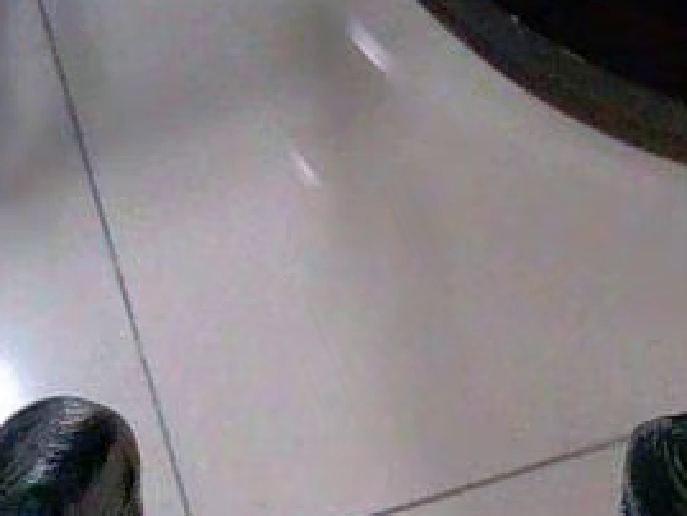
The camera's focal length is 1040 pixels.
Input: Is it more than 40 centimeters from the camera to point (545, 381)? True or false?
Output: true
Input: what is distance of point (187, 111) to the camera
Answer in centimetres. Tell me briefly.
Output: It's 73.1 centimeters away.
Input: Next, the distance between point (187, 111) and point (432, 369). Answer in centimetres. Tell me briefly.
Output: Just about 24.6 centimeters.
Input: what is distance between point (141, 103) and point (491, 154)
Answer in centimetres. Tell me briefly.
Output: They're about 24.5 centimeters apart.
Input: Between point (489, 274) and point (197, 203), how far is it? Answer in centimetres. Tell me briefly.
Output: Somewhere around 20.5 centimeters.
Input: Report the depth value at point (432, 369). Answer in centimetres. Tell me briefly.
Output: Roughly 69.6 centimeters.
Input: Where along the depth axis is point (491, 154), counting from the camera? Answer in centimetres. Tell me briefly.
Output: Close to 73.1 centimeters.
